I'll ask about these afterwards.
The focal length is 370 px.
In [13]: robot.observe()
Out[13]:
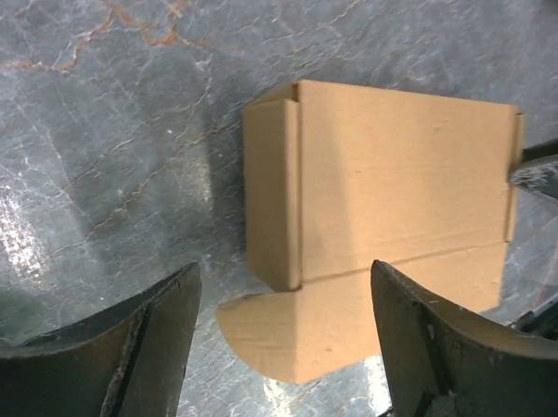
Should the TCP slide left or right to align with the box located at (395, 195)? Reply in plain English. Right!
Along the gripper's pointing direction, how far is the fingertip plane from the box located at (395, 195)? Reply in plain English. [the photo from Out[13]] I'd say 52 mm.
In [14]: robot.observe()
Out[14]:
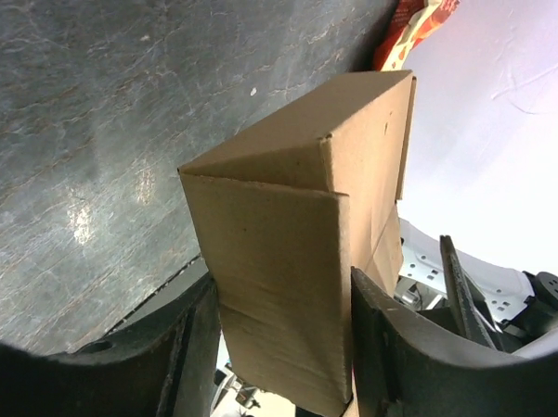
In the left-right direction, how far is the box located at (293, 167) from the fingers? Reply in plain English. It comes to 3 mm right.
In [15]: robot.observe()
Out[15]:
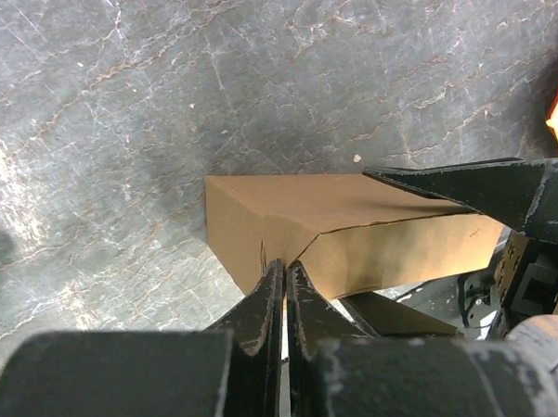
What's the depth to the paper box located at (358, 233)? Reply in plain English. Roughly 157 mm.
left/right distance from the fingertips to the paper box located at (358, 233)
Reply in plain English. About 32 mm right.
